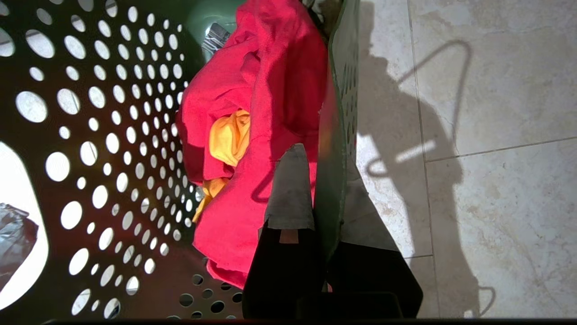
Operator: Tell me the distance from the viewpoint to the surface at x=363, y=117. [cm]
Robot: 58.0
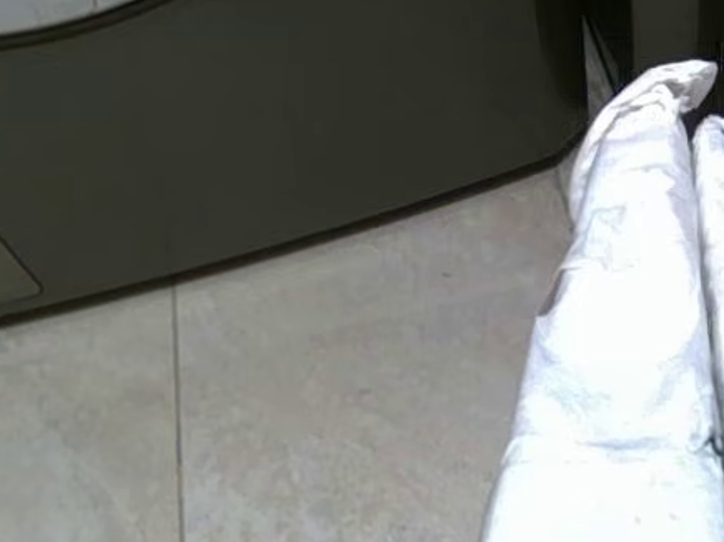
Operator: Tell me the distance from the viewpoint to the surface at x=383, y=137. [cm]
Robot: 89.4
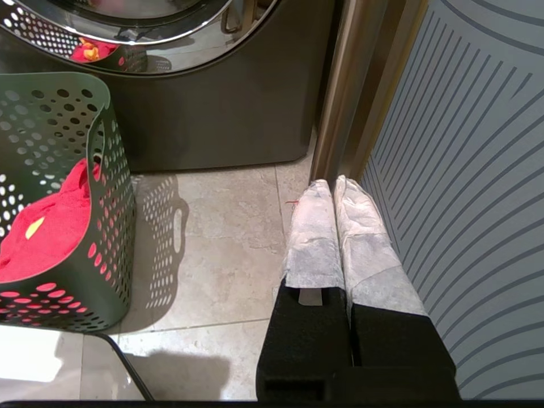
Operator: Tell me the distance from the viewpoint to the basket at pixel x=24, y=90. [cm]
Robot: 69.6
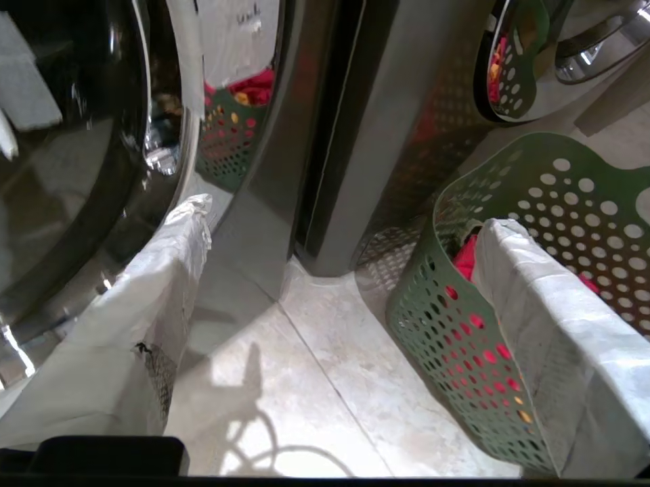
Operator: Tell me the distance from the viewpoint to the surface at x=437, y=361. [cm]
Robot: 66.7
